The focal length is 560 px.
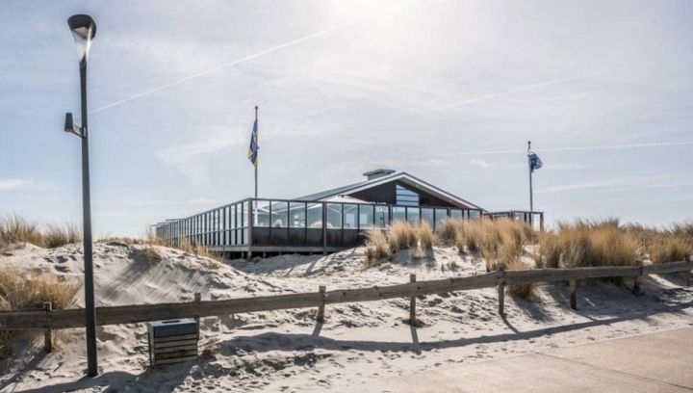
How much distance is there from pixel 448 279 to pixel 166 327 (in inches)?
217

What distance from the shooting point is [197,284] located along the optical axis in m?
10.5

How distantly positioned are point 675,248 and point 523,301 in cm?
782

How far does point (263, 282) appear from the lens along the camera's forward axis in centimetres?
1129

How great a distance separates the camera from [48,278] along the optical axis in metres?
8.50

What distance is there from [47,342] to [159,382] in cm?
192

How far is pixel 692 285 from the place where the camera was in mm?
16000

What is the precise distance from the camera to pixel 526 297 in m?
12.4

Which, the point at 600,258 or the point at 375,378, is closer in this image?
the point at 375,378

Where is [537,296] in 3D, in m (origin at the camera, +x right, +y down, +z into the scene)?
(4.31, 2.25, 12.66)

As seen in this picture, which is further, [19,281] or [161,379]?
[19,281]

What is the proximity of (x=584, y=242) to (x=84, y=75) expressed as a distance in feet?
42.2

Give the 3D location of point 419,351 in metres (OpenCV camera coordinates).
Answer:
(1.12, 2.37, 8.61)

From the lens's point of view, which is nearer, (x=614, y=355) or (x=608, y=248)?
(x=614, y=355)

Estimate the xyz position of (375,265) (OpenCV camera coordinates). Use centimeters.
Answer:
(84, 198, 1614)

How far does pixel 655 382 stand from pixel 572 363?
1.15 meters

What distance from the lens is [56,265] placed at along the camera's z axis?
9.75 m

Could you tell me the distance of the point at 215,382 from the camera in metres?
6.86

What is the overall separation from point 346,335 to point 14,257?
603 centimetres

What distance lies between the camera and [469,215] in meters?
28.8

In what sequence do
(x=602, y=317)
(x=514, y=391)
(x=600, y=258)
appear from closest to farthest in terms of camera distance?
(x=514, y=391) → (x=602, y=317) → (x=600, y=258)

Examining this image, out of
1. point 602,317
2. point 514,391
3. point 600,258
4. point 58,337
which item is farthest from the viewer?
point 600,258

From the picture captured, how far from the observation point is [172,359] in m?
7.21
